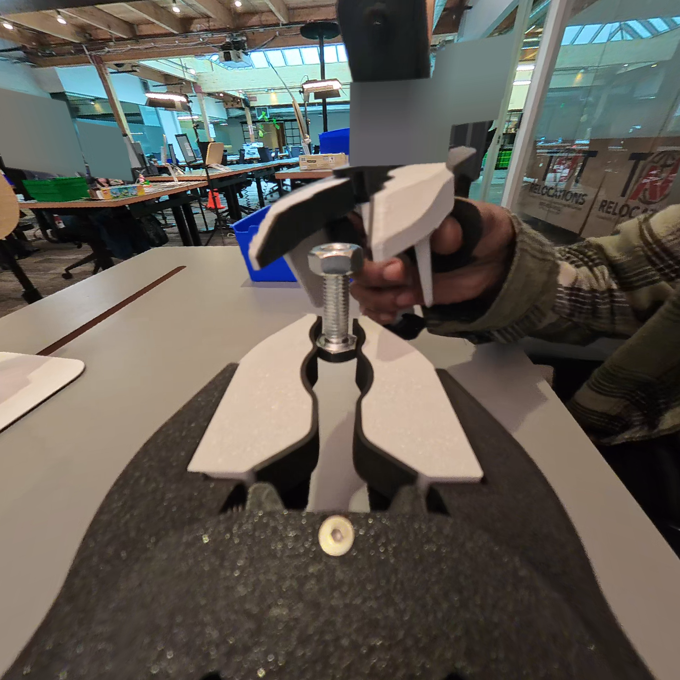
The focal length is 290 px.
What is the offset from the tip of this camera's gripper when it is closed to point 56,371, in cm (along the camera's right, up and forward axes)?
(-32.3, -4.6, 18.2)

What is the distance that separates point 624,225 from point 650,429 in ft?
0.676

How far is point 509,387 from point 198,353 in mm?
350

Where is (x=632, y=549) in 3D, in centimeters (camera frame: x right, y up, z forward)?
(17.2, -12.4, 16.8)

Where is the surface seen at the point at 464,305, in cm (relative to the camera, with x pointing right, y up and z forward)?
(9.4, 2.6, 21.6)

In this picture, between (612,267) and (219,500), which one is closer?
(219,500)

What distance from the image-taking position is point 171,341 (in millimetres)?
375

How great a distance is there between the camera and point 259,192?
463.0 centimetres

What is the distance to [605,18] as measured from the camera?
2.610 meters

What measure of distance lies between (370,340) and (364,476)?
0.158 ft

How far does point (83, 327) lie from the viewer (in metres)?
0.416

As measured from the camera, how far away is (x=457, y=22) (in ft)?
16.115

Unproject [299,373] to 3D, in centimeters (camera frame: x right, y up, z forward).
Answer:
(-1.3, -1.1, 9.1)

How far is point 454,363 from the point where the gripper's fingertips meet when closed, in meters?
0.218

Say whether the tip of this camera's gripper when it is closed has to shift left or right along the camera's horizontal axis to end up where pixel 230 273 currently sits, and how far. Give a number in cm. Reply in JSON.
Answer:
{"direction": "left", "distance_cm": 22.2}

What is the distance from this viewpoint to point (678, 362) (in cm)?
26.2

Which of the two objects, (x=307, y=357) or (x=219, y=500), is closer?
(x=219, y=500)

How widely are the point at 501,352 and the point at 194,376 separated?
0.348m

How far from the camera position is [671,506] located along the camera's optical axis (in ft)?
0.756

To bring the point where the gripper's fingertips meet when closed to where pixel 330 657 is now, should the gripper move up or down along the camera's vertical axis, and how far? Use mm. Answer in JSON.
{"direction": "down", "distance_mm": 52}

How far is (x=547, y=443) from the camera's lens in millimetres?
229

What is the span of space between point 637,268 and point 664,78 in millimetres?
3485

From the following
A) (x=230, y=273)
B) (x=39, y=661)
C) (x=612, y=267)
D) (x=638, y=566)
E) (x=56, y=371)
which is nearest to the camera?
(x=39, y=661)

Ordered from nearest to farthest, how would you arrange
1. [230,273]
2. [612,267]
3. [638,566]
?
1. [638,566]
2. [612,267]
3. [230,273]

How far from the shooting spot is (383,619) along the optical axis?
0.041 metres

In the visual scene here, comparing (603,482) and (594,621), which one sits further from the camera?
(603,482)

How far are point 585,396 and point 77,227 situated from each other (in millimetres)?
3229
